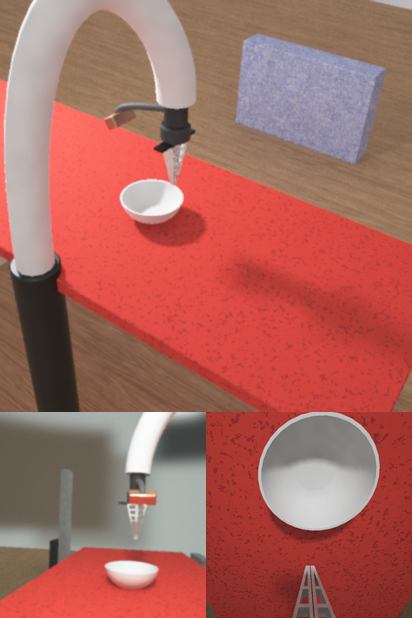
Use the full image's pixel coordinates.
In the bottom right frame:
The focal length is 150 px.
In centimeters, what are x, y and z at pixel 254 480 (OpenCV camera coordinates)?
(-7.5, -4.9, 20.0)

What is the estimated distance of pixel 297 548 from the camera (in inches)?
10.67

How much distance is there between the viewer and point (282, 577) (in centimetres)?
31.4

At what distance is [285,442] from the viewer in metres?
0.158

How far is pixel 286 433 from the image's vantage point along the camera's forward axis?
0.145 meters

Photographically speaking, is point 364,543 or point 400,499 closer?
point 400,499

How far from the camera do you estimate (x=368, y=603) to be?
14.97 inches

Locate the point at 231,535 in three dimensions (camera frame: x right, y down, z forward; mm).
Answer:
(-136, 35, 248)

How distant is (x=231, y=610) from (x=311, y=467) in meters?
0.425

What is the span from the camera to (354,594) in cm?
35.6

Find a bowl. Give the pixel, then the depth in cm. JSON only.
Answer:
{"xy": [318, 470], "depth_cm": 19.4}

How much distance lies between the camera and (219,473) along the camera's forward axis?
0.632 feet

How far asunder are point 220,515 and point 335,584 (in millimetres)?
272

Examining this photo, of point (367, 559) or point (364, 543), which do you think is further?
point (367, 559)

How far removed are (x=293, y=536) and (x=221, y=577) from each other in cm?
19.6

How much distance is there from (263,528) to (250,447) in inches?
4.94

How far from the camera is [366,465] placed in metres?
0.168

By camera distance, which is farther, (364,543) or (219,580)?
(219,580)
